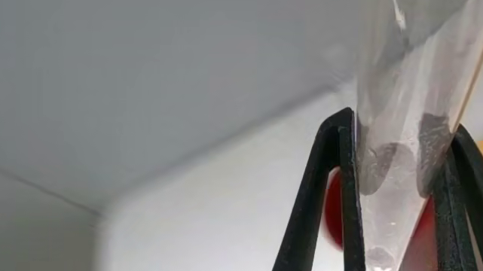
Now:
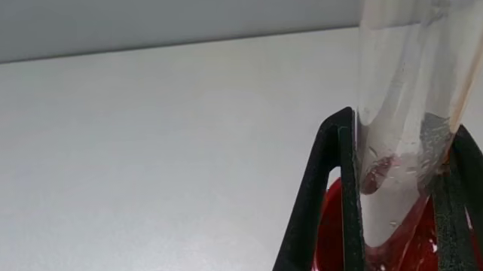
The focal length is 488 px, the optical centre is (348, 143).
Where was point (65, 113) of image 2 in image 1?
[181, 201]
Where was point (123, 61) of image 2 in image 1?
[208, 155]
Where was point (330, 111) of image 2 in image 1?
hidden
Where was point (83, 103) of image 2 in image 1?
[190, 191]
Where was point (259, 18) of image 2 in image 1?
[282, 95]
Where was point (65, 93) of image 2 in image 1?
[178, 189]
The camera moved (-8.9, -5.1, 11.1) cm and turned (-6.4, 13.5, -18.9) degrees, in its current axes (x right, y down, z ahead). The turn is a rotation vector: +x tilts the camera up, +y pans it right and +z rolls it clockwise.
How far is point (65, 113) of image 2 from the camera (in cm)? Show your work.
In image 1: (181, 201)
Lens distortion: small
With the camera's turn undone = (181, 201) rotated by (6.4, -13.5, 18.9) degrees = (38, 66)
Shift in y = 66 − 113 = -47 px
Pixels from centre = 66 − 143 = -77 px
Depth = (focal length × move down − pixels from centre × move ahead) / shift = (488 × (-5.1) − (-77) × 11.1) / (-47) = (-2488.8 − (-854.7)) / (-47) = -1634.1 / (-47) = 34.8 cm
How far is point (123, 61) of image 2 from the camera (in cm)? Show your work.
In image 1: (208, 155)
Lens distortion: small
With the camera's turn undone = (208, 155) rotated by (6.4, -13.5, 18.9) degrees = (86, 28)
Shift in x = 86 − 123 = -37 px
Pixels from centre = 86 − 348 = -262 px
Depth = (focal length × move right − pixels from centre × move ahead) / shift = (488 × (-8.9) − (-262) × 11.1) / (-37) = (-4343.2 − (-2908.2)) / (-37) = -1435 / (-37) = 38.8 cm
